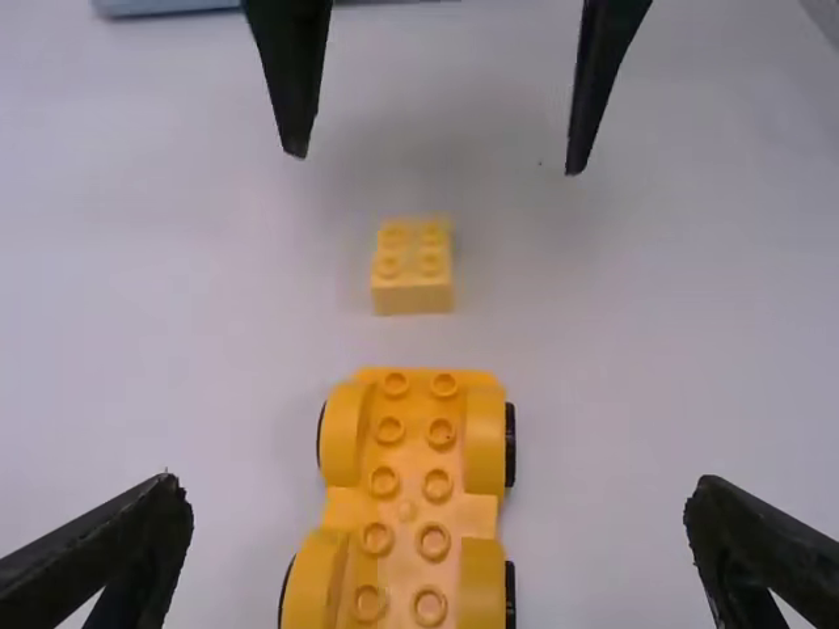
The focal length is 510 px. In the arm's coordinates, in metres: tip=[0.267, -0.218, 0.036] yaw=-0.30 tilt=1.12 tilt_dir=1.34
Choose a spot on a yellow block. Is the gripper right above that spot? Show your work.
Yellow block: at (413, 269)
Spot straight below the gripper: (460, 561)
Gap right in the image ≈ -0.014 m
Gap up in the image ≈ 0.109 m
Image right, in the arm's axes = (cos(yaw), sin(yaw)) = (cos(-0.30), sin(-0.30)) = (0.955, -0.296)
Image up, in the arm's axes = (-sin(yaw), cos(yaw)) = (0.296, 0.955)
Move = gap right * image right + gap up * image up = -0.014 * (0.955, -0.296) + 0.109 * (0.296, 0.955) = (0.019, 0.108) m
Goal = tip + move = (0.267, -0.218) + (0.019, 0.108) = (0.286, -0.110) m
Distance to move = sqrt(0.019^2 + 0.108^2) = 0.110 m
Lined up (within 0.02 m)? 0.110 >= 0.02, so no
